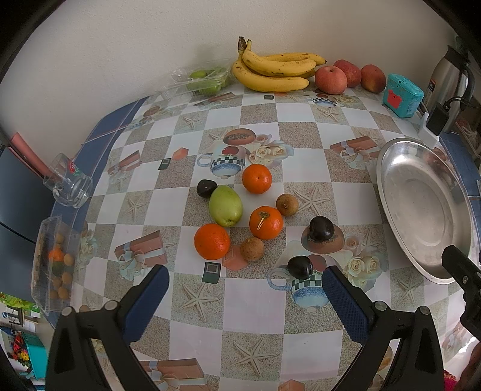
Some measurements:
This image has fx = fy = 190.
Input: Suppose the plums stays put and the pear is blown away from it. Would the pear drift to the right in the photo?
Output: no
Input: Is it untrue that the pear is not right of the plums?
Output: no
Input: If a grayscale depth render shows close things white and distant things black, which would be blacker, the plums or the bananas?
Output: the bananas
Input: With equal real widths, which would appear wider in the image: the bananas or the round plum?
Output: the round plum
